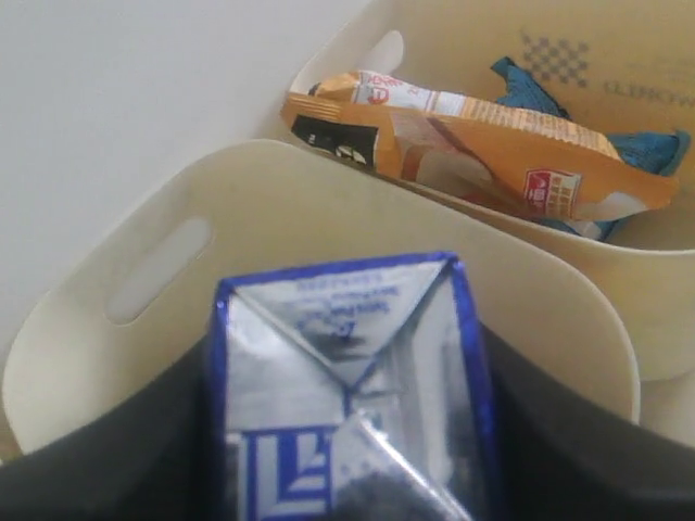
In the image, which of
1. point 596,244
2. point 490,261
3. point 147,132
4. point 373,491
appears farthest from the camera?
point 147,132

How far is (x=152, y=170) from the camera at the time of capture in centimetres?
29.1

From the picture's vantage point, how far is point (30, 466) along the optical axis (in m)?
0.07

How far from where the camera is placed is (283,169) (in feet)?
0.92

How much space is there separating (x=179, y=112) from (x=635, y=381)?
0.24 metres

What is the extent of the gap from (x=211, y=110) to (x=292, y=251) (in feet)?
0.32

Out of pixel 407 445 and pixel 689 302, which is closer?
pixel 407 445

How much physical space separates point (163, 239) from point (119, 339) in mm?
62

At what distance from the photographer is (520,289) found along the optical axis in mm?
209

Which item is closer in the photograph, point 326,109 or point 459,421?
point 459,421

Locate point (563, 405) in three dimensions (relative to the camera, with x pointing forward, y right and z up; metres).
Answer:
(0.085, 0.034, -0.027)

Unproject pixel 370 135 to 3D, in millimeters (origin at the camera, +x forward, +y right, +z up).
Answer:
(221, 10, 42)

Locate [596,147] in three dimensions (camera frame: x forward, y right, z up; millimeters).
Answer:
(203, 95, 34)

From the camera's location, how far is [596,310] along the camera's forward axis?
0.18 m

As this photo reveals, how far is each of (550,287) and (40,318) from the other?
0.24 metres

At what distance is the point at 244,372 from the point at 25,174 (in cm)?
20.8

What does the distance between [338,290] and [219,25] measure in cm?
23.5

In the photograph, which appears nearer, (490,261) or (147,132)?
(490,261)

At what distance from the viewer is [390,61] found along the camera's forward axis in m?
0.37

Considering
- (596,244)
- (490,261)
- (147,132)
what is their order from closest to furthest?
(596,244) → (490,261) → (147,132)

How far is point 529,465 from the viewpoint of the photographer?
8.3 centimetres

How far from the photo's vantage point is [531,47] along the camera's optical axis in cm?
35.4

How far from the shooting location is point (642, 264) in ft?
0.60
